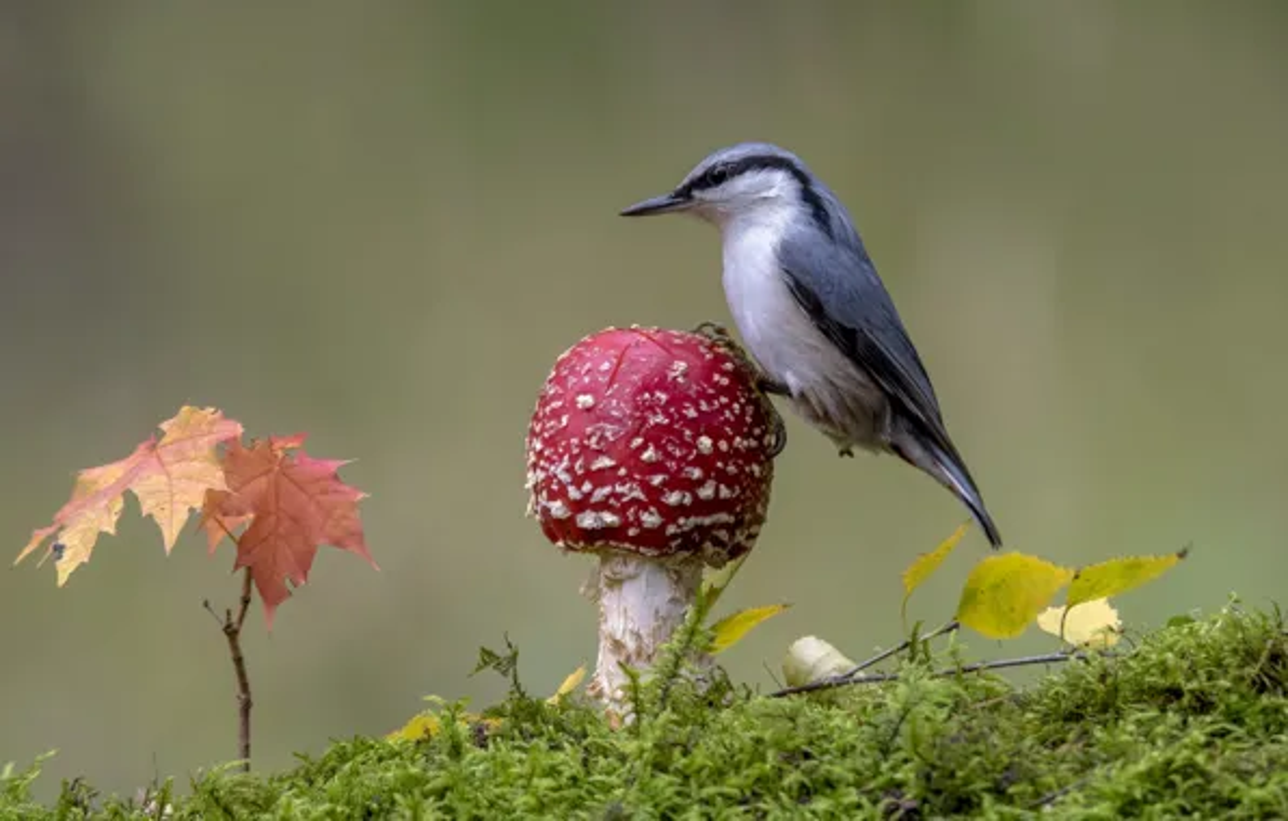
Am I right that the nuthatch seen at x=817, y=312 is wider than 8 cm? Answer in JSON.
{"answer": false}
length the orange maple leaf seen at x=150, y=482 please
Give it in cm. Answer in JSON.
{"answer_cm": 7.4}
how long the nuthatch seen at x=817, y=312 is (cm)? Answer in JSON.
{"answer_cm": 15.7}
Do you think the nuthatch seen at x=817, y=312 or the orange maple leaf seen at x=150, y=482 is closer to the camera? Answer in JSON.
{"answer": "orange maple leaf"}
